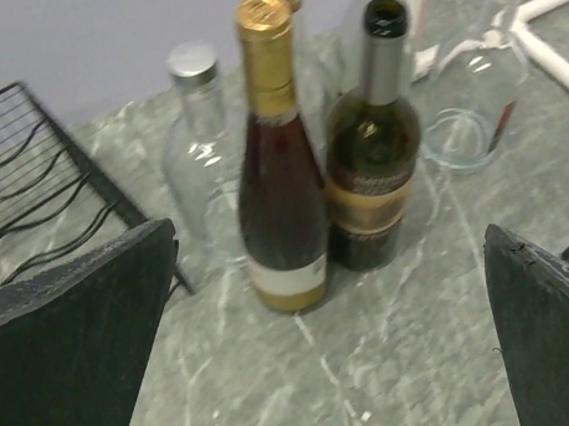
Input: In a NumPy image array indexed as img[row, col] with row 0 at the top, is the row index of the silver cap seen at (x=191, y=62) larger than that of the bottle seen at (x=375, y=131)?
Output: no
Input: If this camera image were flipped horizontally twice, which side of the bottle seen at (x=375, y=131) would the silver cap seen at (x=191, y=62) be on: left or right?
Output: left
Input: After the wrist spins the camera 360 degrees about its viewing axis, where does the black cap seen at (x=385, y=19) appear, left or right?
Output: right
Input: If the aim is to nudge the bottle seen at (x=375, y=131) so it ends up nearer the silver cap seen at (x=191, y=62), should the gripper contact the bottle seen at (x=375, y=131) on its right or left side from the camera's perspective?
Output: right
